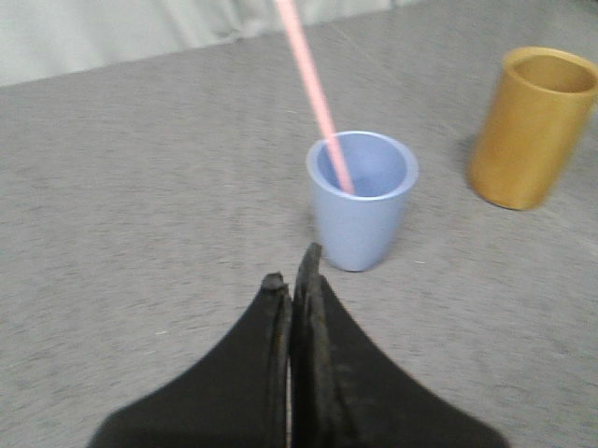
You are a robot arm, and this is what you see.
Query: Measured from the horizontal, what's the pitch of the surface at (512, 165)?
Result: 90°
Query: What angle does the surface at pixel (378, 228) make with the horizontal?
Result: 82°
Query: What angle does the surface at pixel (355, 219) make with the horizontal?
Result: 83°
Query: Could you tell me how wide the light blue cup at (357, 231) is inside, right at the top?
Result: 7.2 cm
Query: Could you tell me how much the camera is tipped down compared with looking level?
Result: 49°
